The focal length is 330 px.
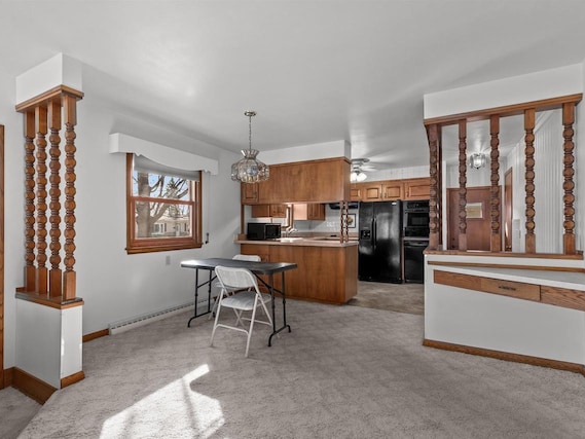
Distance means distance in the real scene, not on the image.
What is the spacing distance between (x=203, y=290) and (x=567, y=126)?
443 cm

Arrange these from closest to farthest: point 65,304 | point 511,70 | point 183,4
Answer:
1. point 183,4
2. point 65,304
3. point 511,70

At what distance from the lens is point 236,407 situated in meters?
2.13

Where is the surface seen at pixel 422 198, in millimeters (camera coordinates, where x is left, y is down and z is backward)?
(-2600, -415, -6772)

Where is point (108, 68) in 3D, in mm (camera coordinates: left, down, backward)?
(1459, -1196, -2575)

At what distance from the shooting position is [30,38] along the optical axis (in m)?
2.14

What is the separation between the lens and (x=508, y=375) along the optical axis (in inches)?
104

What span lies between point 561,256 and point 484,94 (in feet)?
4.92

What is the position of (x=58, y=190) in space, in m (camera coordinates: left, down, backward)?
(1.77, -0.22, -2.45)

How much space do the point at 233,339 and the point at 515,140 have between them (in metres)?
4.75

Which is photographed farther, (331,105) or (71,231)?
(331,105)

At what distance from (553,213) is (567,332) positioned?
47.1 inches

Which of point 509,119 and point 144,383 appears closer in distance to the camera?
point 144,383

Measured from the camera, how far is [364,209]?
702 cm

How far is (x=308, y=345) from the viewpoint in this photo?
3210 mm

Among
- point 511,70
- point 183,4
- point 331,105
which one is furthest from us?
point 331,105

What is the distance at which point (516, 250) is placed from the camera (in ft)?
17.1

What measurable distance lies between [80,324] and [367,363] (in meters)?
2.29

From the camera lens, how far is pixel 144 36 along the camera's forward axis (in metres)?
2.15

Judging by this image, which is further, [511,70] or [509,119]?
[509,119]

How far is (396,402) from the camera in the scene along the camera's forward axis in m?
2.22

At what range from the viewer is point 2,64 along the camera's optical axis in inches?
96.5

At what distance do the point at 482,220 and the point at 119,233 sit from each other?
21.3 feet
